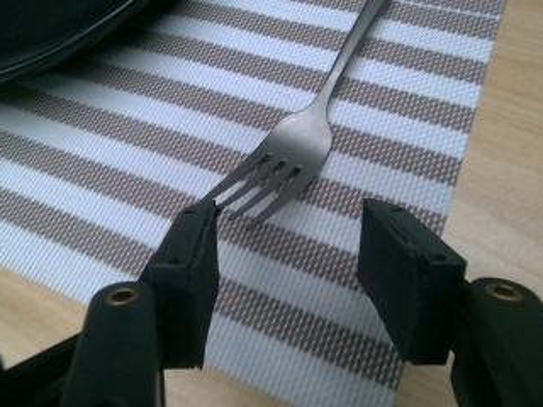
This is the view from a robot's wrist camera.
Is pixel (382, 267) or pixel (112, 265) the nearer one? Answer in a sentence.
Of pixel (382, 267) and pixel (112, 265), the lower depth value goes to pixel (382, 267).
Point to the fork, then give the depth in inches.
(299, 143), 5.1 in
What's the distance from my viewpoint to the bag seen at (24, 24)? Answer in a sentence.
I don't see the bag anywhere in the frame.
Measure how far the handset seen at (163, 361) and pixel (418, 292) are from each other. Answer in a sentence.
I can't see the handset here.
Please tell me the depth of pixel (129, 65) as seen from the camera. Answer in a sentence.
In camera coordinates, pixel (129, 65) has a depth of 6.2 in.
